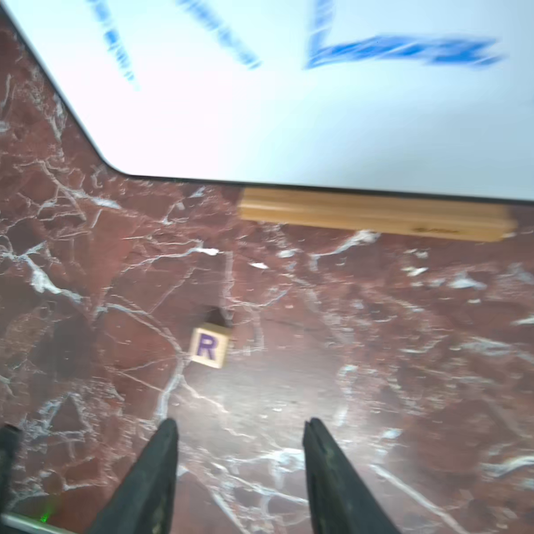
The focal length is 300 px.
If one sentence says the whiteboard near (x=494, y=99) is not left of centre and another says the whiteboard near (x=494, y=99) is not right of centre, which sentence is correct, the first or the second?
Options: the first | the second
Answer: the first
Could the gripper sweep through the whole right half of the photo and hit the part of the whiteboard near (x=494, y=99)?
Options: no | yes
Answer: yes
